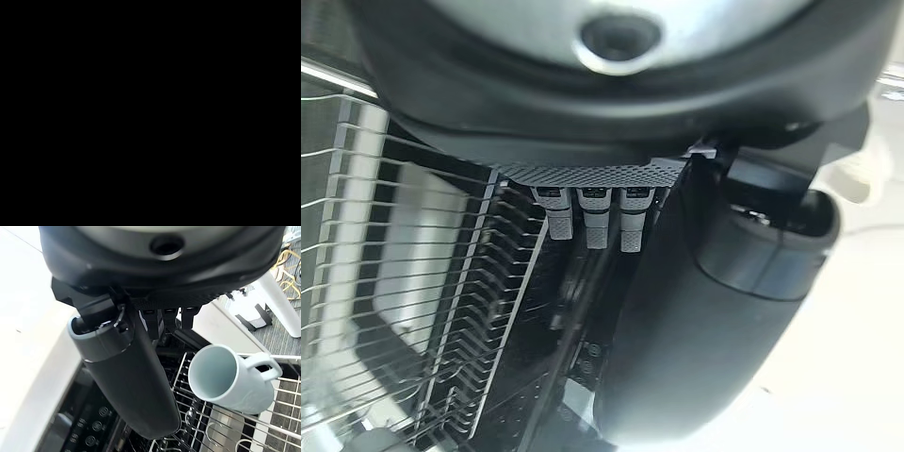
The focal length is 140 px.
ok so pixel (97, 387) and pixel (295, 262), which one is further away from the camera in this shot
pixel (295, 262)
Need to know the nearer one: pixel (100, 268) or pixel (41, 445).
pixel (100, 268)
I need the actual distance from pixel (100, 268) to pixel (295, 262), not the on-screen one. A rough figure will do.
about 45 in
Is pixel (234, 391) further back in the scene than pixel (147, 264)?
yes
